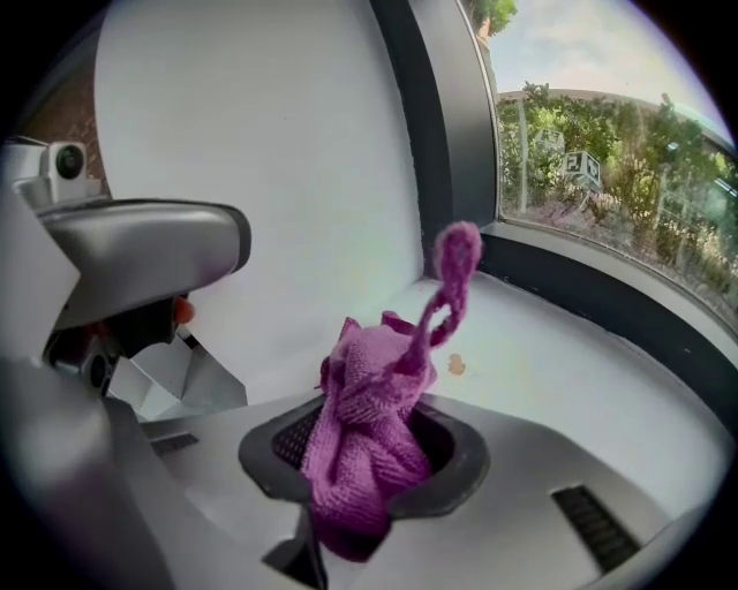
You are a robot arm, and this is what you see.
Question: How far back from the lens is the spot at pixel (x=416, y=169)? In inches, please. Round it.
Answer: 6 in

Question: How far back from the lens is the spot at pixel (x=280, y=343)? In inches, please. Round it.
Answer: 6 in

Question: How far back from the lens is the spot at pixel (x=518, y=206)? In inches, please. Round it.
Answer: 7 in

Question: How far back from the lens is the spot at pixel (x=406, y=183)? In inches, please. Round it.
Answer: 6 in

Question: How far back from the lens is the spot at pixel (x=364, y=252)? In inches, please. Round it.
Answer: 7 in

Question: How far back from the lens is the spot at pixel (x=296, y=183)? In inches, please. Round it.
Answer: 4 in

